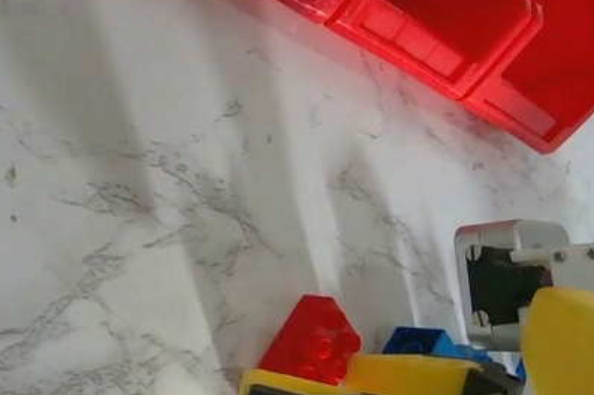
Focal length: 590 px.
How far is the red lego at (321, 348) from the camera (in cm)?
27.9
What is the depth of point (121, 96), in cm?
26.1
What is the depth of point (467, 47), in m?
0.37
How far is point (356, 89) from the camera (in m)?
0.36
